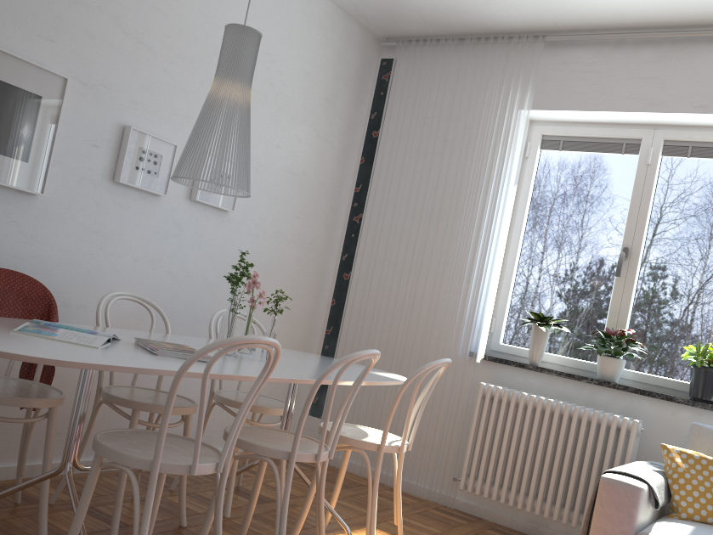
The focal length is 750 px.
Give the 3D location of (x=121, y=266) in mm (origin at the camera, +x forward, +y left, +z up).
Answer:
(3650, 1149, 6)

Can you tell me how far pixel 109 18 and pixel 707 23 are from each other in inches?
121

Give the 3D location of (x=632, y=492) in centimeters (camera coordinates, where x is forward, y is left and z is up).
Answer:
(296, -107, -88)

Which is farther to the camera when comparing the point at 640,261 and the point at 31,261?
the point at 640,261

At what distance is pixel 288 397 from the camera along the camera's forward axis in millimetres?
3339

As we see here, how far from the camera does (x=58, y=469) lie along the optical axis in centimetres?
238

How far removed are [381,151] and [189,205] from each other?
5.21 ft

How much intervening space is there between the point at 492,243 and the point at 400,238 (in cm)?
63

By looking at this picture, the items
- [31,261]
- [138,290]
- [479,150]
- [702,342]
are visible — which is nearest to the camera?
[31,261]

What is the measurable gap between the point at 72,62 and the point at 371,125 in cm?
238

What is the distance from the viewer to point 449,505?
14.5 ft

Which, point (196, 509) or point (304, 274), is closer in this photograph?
point (196, 509)

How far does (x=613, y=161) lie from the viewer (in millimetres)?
4595

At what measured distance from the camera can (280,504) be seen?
8.43 feet

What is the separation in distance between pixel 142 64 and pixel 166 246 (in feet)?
2.98

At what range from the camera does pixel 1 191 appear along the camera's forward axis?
3070 mm

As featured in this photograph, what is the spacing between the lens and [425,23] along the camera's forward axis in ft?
15.8

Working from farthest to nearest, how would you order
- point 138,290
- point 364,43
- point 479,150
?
point 364,43 > point 479,150 > point 138,290

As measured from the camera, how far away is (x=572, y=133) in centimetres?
471

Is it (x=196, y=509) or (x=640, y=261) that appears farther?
(x=640, y=261)

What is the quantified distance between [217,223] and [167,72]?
86 cm

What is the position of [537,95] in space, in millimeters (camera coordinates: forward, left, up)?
(4635, -1094, 1041)

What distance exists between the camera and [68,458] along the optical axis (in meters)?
2.37
